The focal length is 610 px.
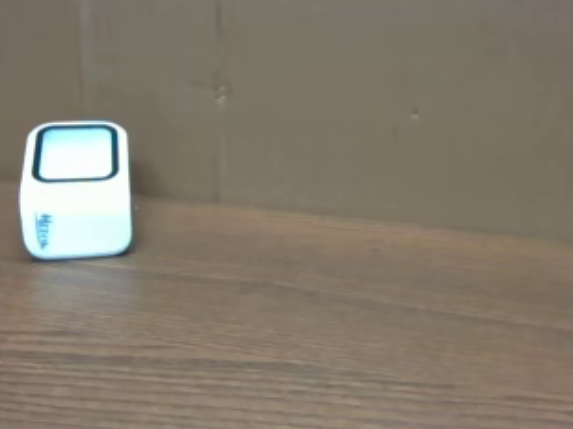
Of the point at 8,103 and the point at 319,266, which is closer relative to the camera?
the point at 319,266

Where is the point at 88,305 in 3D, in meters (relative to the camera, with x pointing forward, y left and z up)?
(0.458, 0.150, -0.069)

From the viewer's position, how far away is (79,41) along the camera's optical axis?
61.6cm

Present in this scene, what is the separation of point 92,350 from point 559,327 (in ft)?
1.14

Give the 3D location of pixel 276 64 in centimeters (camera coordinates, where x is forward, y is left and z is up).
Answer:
(58.9, 1.0, 14.6)

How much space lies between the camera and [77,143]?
1.816ft

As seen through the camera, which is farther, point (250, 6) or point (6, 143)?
point (6, 143)

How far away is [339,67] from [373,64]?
0.03 metres

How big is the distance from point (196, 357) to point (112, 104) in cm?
33.5

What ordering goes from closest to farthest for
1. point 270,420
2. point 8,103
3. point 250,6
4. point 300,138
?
point 270,420 < point 250,6 < point 300,138 < point 8,103

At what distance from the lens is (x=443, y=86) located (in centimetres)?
56.9

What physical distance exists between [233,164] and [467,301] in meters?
0.28

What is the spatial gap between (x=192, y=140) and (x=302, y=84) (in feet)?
0.43

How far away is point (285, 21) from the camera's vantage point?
57.2cm

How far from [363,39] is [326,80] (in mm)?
52

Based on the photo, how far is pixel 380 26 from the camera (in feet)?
1.83

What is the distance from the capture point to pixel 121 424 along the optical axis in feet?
1.14

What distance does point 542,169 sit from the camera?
1.913 feet

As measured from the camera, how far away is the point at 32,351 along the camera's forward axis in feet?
1.32

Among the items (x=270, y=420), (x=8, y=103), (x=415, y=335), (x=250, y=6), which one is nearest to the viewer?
(x=270, y=420)

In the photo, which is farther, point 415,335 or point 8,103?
point 8,103

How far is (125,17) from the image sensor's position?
59.8 centimetres

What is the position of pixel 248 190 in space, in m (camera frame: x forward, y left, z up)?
(0.646, 0.040, 0.026)
